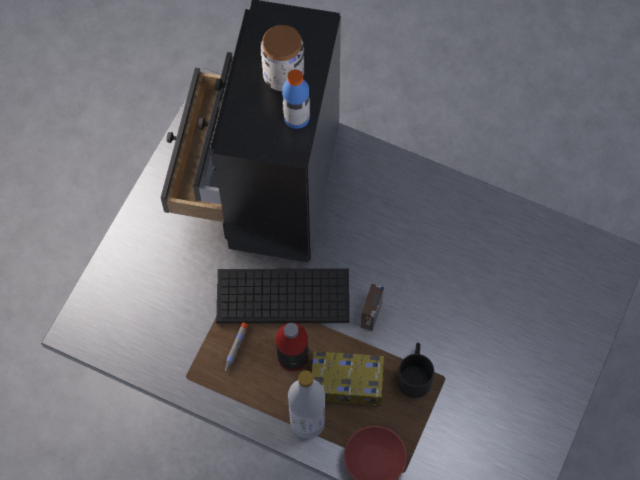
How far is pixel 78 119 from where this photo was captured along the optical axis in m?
4.056

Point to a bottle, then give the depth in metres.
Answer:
(306,406), 2.719 metres

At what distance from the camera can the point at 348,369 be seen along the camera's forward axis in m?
2.906

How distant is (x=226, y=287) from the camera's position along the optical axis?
3.033 m

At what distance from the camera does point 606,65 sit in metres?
4.127

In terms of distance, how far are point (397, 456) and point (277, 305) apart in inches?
17.21

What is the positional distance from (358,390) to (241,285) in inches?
14.75

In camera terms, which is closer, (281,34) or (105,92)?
(281,34)

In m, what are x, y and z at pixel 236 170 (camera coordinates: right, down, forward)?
(-0.170, -0.142, 2.717)

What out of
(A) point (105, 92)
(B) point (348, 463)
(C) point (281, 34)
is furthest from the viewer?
(A) point (105, 92)

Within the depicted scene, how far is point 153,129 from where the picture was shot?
4041mm

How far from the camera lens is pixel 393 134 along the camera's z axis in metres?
4.029

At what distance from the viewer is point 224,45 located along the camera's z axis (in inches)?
163.95

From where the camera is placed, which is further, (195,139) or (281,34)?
(195,139)

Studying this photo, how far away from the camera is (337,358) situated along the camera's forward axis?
114.83 inches

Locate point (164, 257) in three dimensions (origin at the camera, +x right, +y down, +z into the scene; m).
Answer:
(-0.360, 0.041, 3.084)

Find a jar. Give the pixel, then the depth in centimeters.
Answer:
(281, 55), 261.4 centimeters

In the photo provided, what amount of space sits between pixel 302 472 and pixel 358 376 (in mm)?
784

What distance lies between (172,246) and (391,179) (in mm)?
541
